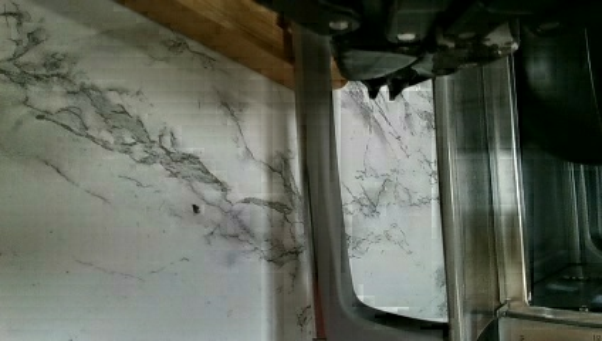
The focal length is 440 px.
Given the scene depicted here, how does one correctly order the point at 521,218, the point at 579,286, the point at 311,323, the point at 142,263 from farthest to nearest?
the point at 579,286 → the point at 521,218 → the point at 311,323 → the point at 142,263

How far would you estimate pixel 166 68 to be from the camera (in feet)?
0.579

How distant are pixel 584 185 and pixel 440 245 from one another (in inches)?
9.34

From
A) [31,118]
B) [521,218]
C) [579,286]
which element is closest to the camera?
[31,118]

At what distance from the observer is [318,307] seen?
179 mm

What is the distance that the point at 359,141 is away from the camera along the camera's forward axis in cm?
26.7

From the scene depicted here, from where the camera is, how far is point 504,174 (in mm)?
316

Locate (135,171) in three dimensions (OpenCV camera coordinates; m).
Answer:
(-0.064, 0.002, 0.164)

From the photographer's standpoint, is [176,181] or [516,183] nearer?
[176,181]

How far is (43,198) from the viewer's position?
0.141 meters

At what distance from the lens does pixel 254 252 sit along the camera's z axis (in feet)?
0.658

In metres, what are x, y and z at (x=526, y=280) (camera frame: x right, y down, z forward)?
(0.151, 0.079, 0.304)

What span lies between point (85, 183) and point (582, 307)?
30.5 cm

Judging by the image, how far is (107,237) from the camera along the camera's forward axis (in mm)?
154

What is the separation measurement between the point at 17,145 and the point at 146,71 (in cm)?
5.3

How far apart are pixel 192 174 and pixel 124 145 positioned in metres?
0.030

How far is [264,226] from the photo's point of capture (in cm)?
20.6

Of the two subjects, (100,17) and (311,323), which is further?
(311,323)

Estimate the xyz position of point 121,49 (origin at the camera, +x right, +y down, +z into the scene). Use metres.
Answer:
(-0.069, -0.044, 0.164)

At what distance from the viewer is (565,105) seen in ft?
1.019

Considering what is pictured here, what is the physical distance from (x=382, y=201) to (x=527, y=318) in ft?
0.423

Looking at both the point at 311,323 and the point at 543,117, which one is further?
the point at 543,117

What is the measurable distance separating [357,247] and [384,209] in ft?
0.119
